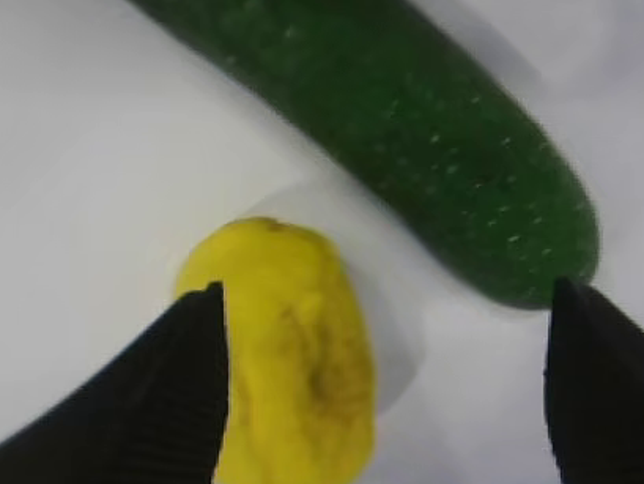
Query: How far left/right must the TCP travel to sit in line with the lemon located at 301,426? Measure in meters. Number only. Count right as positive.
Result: -0.018
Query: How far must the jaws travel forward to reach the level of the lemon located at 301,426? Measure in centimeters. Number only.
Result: 3.2
